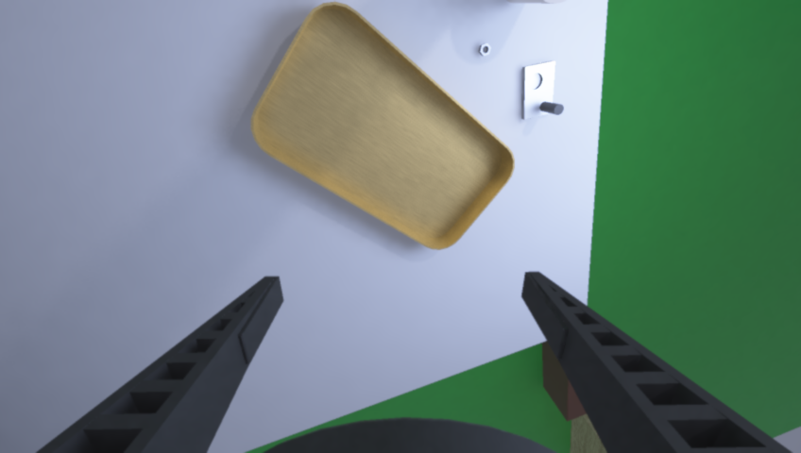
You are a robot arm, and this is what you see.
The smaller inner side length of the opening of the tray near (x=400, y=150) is 0.182 m.
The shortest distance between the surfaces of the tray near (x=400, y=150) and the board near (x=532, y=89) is 0.047 m.
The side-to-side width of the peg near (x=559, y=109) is 0.014 m.
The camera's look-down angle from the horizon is 60°.
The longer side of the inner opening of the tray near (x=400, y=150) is 0.325 m.
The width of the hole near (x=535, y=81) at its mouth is 0.022 m.
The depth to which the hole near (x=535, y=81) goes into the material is 0.007 m.
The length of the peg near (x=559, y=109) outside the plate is 0.034 m.
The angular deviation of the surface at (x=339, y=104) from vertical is 90°.
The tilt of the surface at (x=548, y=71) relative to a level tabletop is 0°.
